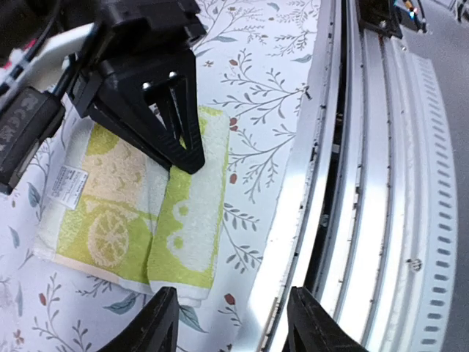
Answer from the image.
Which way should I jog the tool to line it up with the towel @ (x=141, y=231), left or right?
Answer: Left
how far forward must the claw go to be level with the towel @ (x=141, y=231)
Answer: 6.4 cm
